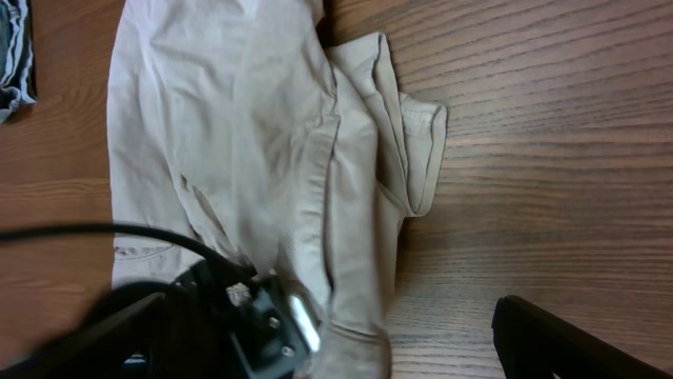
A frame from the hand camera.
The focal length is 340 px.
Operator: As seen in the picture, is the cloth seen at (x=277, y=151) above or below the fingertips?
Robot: above
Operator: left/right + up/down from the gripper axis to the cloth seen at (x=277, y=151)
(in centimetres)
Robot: left 5.0 cm, then down 2.2 cm
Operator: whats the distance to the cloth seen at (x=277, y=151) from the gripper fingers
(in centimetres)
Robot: 21.5 cm
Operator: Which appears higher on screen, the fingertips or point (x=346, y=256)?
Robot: point (x=346, y=256)
